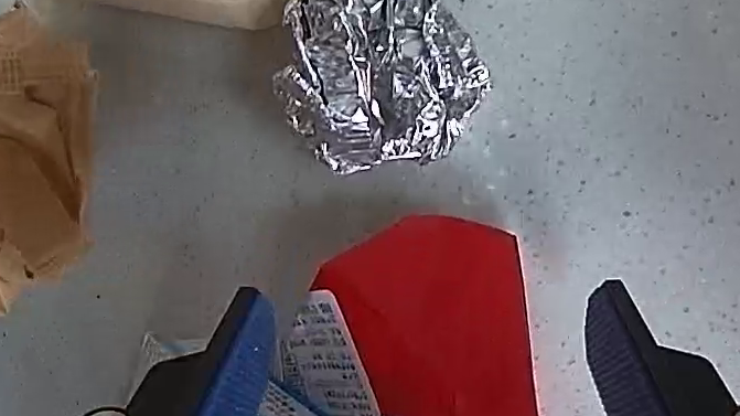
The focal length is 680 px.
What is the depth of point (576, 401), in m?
0.134
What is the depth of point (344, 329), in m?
0.127
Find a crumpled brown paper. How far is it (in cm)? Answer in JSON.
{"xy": [14, 159], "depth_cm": 13.0}
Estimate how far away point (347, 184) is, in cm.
16.9
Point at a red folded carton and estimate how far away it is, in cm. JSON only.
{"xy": [444, 347], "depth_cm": 12.2}
